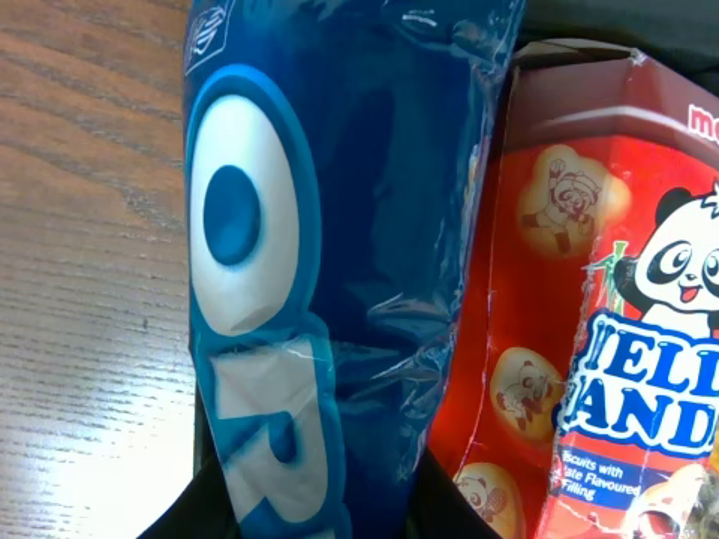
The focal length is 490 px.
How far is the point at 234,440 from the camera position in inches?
2.45

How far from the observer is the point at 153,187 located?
16.5 centimetres

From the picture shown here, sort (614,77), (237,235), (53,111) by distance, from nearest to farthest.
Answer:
(237,235)
(614,77)
(53,111)

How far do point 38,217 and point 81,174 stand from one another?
0.021 metres

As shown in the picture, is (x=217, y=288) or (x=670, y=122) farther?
(x=670, y=122)

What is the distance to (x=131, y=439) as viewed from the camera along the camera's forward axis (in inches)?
6.92

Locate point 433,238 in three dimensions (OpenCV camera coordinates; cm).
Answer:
(0.9, -0.4, 6.2)

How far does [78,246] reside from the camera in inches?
6.37

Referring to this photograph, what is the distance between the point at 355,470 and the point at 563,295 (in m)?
0.063

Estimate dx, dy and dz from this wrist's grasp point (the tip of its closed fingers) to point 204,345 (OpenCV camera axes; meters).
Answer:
(-0.011, -0.024, -0.031)

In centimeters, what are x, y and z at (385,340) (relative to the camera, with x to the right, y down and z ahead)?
(0.3, 0.9, 6.1)

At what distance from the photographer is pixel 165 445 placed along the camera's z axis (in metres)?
0.179

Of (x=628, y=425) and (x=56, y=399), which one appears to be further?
(x=56, y=399)

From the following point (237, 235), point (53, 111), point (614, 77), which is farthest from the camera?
point (53, 111)

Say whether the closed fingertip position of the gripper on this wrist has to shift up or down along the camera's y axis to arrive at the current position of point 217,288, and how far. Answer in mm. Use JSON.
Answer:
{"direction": "up", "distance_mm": 31}

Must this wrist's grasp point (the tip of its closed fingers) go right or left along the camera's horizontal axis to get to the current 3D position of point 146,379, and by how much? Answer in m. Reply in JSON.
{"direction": "left", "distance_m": 0.070}

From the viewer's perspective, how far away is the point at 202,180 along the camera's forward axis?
0.205ft

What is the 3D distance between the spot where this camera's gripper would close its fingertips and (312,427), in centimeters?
3.8

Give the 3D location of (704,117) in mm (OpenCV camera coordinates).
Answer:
(70, -31, 105)

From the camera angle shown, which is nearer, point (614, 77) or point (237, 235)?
point (237, 235)

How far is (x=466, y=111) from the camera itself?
6.3 centimetres

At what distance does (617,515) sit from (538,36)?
0.346 ft

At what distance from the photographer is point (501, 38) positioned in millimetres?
66

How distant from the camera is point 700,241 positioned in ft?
0.344

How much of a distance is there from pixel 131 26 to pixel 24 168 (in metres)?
0.060

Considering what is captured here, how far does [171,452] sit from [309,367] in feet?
0.491

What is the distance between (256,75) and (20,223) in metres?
0.143
